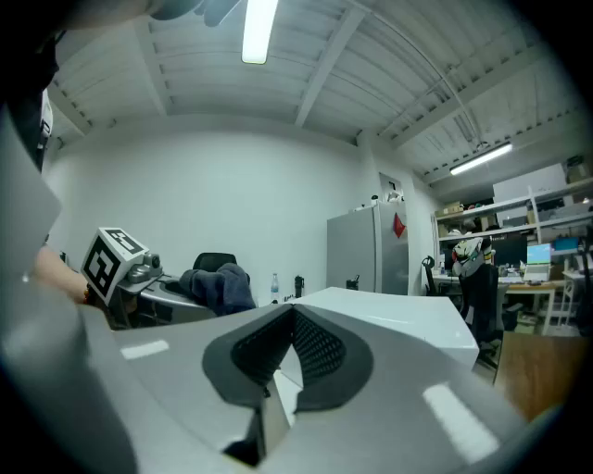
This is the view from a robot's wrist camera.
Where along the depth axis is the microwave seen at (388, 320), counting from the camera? 0.8 feet
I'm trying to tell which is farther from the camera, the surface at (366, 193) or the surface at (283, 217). the surface at (366, 193)
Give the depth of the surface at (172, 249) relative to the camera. 3.2 feet
